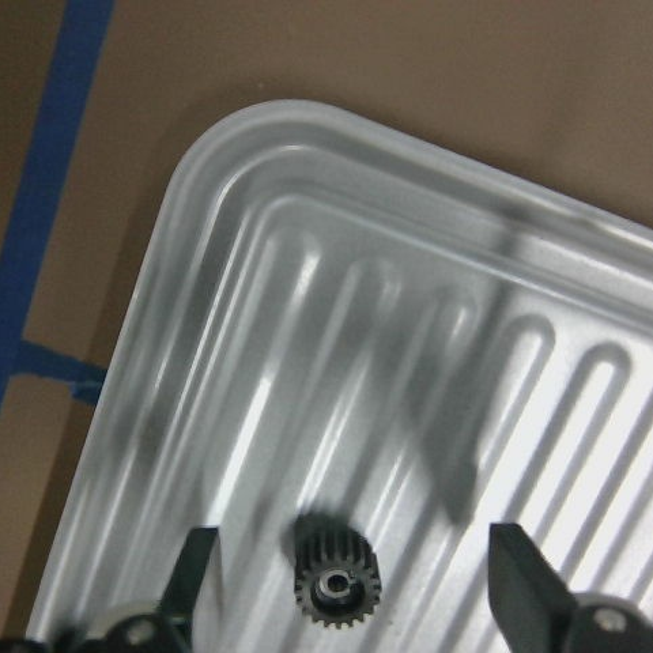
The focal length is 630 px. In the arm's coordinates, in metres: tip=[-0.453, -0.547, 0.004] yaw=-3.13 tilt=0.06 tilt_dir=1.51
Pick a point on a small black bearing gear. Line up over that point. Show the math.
Small black bearing gear: pixel (338, 585)
Where the gripper would land: (354, 558)
Offset right in the picture ≈ -0.004 m
Offset up in the picture ≈ -0.005 m
Picture right, in the arm's axes = (cos(yaw), sin(yaw)) = (cos(-3.13), sin(-3.13)) = (-1.000, -0.012)
Picture up, in the arm's axes = (-sin(yaw), cos(yaw)) = (0.012, -1.000)
Move = offset right × picture right + offset up × picture up = -0.004 × (-1.000, -0.012) + (-0.005) × (0.012, -1.000) = (0.004, 0.005) m
Target = tip + move = (-0.453, -0.547) + (0.004, 0.005) = (-0.449, -0.542) m
Distance to move = √(0.004² + 0.005²) = 0.006 m
Lined up to begin with (within 0.02 m)? 0.006 < 0.02, so yes
